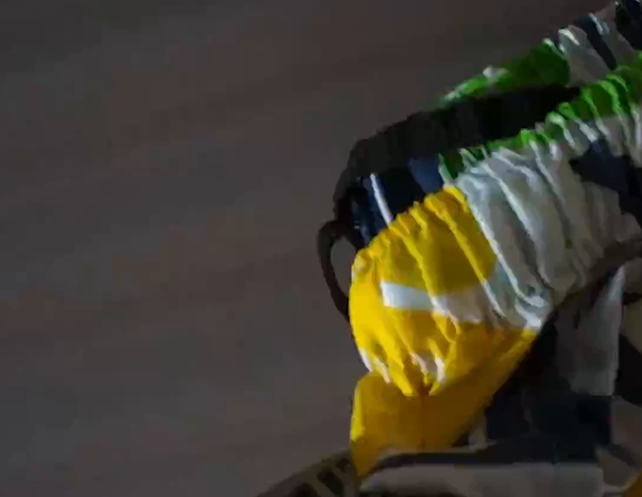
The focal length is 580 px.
The range from the camera to the surface at (377,48) is 0.706 m.
Comparing how far the surface at (440,347) and the surface at (223,54) are from the camera, the farther is the surface at (223,54).
In camera coordinates, the surface at (34,135) has a depth of 0.722 m.
Relative to the camera, the surface at (207,358) sits at a depth of 0.798 m.
In camera coordinates, the surface at (155,376) has a depth of 0.803 m.
The depth of the surface at (183,179) is 0.737 m.
